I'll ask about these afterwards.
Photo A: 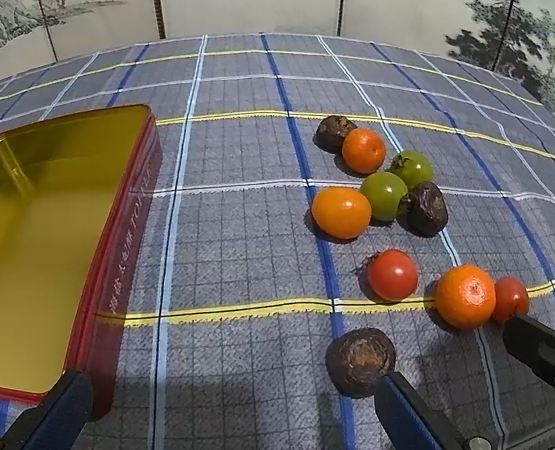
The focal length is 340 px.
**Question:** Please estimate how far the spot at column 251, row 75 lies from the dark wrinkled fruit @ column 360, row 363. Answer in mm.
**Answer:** 373 millimeters.

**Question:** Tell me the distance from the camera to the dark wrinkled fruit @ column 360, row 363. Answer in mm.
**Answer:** 152 millimeters.

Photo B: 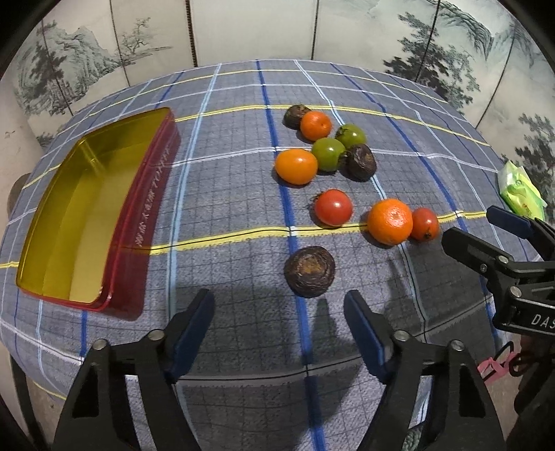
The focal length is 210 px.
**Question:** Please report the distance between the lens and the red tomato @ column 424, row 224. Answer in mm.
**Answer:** 157 millimeters.

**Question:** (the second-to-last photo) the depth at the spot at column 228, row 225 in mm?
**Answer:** 229 millimeters.

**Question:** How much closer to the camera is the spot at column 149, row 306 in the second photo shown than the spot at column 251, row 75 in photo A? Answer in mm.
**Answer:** 266 millimeters.

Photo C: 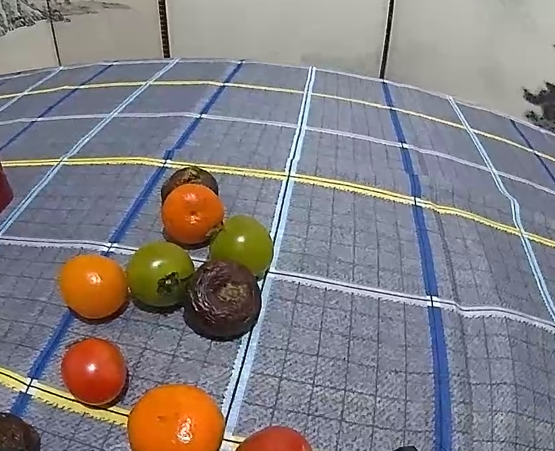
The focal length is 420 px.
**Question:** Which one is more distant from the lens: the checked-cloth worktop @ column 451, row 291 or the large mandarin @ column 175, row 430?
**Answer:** The checked-cloth worktop.

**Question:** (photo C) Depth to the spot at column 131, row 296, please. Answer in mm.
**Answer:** 225 millimeters.

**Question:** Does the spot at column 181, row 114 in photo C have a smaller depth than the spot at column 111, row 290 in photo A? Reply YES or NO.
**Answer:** NO.

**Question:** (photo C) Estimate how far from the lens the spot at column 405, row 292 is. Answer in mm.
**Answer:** 245 millimeters.

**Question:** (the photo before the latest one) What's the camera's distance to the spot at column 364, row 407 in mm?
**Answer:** 105 millimeters.

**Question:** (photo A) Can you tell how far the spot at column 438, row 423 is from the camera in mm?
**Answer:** 69 millimeters.

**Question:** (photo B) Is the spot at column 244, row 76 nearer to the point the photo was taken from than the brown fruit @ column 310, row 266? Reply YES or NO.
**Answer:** NO.

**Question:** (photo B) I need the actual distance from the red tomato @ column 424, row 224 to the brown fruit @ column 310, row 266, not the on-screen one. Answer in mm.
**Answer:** 114 millimeters.

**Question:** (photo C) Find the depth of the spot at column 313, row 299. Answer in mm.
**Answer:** 233 millimeters.

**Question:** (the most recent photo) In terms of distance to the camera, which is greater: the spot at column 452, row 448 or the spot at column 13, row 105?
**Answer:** The spot at column 13, row 105.

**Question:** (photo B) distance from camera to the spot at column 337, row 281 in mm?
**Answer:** 156 millimeters.

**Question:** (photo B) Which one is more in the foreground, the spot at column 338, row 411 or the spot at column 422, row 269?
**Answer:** The spot at column 338, row 411.

